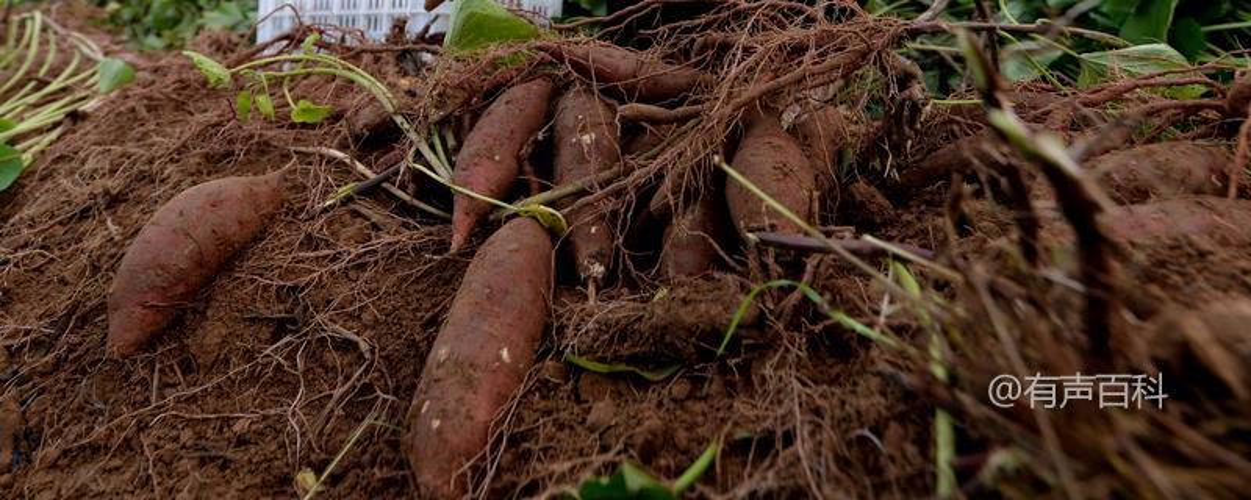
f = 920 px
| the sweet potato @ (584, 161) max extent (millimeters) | 155 |
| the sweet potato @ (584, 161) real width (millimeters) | 54 |
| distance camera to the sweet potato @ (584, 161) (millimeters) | 739 |
